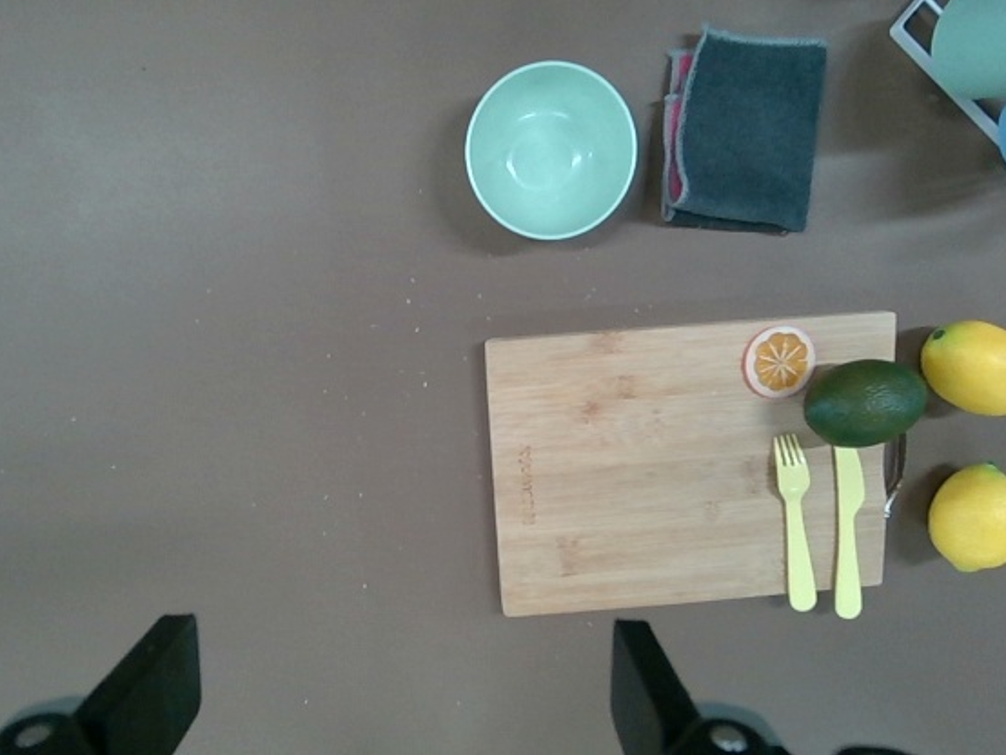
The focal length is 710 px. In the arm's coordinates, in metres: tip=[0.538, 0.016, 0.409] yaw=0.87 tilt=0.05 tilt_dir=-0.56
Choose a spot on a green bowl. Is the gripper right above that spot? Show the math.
Green bowl: at (552, 131)
Spot straight below the gripper: (436, 370)
Error right in the image ≈ 0.090 m
Error up in the image ≈ 0.180 m
Image right, in the arm's axes = (cos(yaw), sin(yaw)) = (cos(0.87), sin(0.87)) = (0.645, 0.764)
Image up, in the arm's axes = (-sin(yaw), cos(yaw)) = (-0.764, 0.645)
Move = error right * image right + error up * image up = 0.090 * (0.645, 0.764) + 0.180 * (-0.764, 0.645) = (-0.079, 0.185) m
New position = tip + move = (0.538, 0.016) + (-0.079, 0.185) = (0.459, 0.201) m
Distance to move = sqrt((-0.079)^2 + 0.185^2) = 0.201 m
Lined up (within 0.02 m)? 0.201 >= 0.02, so no
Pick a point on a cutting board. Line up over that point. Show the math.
Cutting board: at (638, 500)
Spot straight below the gripper: (436, 370)
Error right in the image ≈ 0.165 m
Error up in the image ≈ -0.108 m
Image right, in the arm's axes = (cos(yaw), sin(yaw)) = (cos(0.87), sin(0.87)) = (0.645, 0.764)
Image up, in the arm's axes = (-sin(yaw), cos(yaw)) = (-0.764, 0.645)
Move = error right * image right + error up * image up = 0.165 * (0.645, 0.764) + (-0.108) * (-0.764, 0.645) = (0.189, 0.056) m
New position = tip + move = (0.538, 0.016) + (0.189, 0.056) = (0.727, 0.072) m
Distance to move = sqrt(0.189^2 + 0.056^2) = 0.197 m
Lined up to begin with (within 0.02 m)? 0.197 >= 0.02, so no
